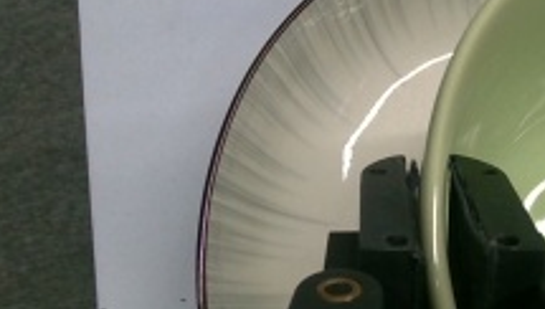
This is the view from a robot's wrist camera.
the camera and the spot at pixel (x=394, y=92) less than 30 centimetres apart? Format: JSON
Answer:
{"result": true}
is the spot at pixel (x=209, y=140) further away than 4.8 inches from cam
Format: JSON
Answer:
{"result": true}
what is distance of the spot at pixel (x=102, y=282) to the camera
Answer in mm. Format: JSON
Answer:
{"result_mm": 140}
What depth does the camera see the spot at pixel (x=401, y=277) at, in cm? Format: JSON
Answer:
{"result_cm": 7.2}
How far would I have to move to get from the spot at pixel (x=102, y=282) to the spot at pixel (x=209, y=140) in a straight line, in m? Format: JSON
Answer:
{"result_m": 0.044}
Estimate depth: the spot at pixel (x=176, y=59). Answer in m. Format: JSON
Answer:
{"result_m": 0.160}
